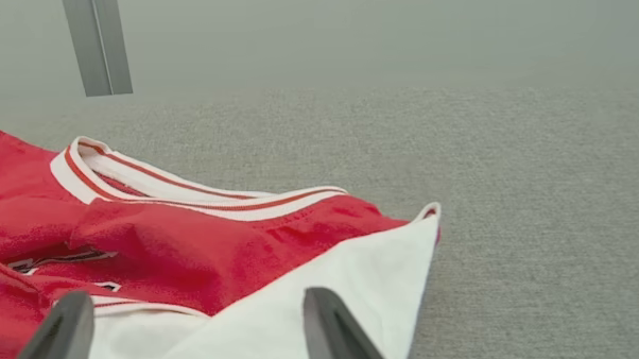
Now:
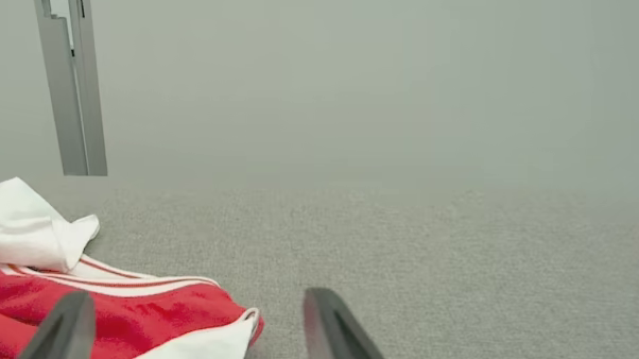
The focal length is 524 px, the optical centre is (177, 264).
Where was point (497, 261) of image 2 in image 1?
[597, 141]
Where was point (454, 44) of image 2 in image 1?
out of view
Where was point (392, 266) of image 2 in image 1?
[477, 153]
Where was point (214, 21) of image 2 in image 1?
out of view
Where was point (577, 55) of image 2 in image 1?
out of view
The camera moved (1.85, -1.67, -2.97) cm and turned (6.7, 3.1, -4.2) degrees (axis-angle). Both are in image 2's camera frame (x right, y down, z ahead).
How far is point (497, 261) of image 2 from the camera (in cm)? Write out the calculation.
In image 1: (597, 141)
Lens distortion: too large to triangulate
Estimated depth ~ 34.6 cm
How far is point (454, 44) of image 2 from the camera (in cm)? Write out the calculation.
In image 1: out of view, so can't triangulate
Estimated depth ~ 66.5 cm
